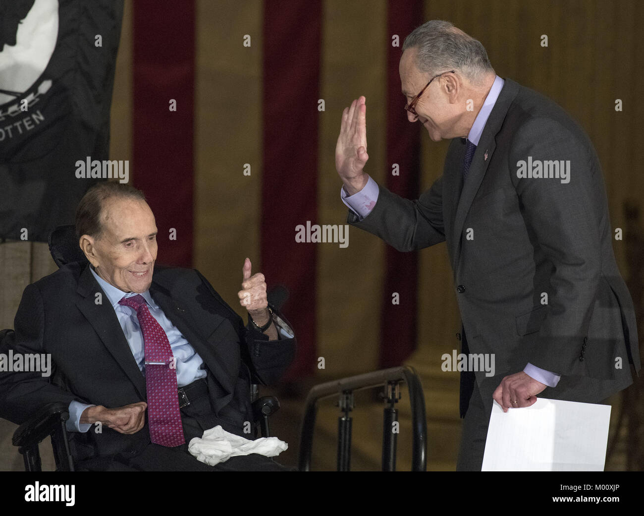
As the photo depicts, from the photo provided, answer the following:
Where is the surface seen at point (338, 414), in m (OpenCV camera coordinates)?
(0.10, 0.97, 10.31)

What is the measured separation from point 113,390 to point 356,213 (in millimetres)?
1085

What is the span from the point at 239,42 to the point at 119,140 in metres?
1.01

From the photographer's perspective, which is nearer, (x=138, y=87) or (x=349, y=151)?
(x=349, y=151)

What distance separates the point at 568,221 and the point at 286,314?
532cm

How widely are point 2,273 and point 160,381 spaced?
260 cm

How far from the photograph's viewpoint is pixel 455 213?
512 centimetres

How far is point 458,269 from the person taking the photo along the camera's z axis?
494cm

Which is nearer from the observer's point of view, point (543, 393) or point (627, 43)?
point (543, 393)

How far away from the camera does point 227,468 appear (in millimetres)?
4762

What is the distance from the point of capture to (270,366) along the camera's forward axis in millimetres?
5605

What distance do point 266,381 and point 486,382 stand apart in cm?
111

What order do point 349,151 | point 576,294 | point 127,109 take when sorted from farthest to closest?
point 127,109 > point 349,151 > point 576,294

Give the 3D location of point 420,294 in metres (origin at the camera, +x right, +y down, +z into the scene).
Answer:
(0.59, 0.22, 9.94)

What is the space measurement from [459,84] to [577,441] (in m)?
1.13

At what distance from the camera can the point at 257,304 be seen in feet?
17.2

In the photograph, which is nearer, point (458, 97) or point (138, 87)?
point (458, 97)

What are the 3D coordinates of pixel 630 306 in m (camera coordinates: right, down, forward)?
(0.88, 0.14, 4.73)

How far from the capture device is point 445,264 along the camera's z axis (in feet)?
32.1

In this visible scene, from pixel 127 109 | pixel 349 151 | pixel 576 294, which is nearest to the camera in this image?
pixel 576 294

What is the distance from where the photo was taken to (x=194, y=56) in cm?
909

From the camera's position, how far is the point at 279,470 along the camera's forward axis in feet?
15.2

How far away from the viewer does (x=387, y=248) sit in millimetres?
9883
